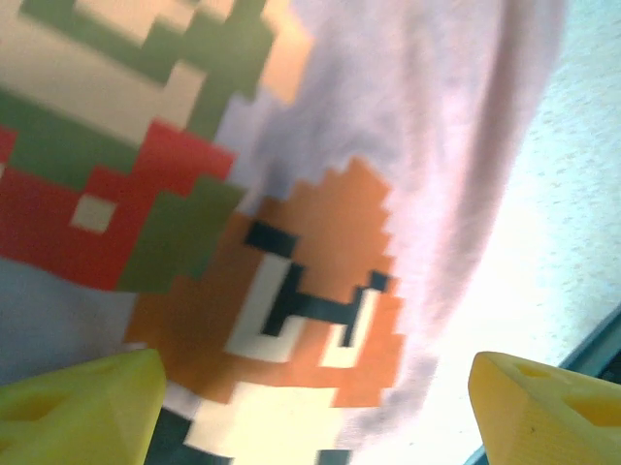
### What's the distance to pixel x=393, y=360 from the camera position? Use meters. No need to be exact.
0.16 meters.

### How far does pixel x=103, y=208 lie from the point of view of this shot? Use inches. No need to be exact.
4 inches.

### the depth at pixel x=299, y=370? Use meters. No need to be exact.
0.13 meters.

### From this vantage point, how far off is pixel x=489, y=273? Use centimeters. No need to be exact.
22 centimeters.

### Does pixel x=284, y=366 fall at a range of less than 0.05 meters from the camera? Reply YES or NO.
NO.

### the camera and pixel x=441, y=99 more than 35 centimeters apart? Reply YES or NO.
NO.

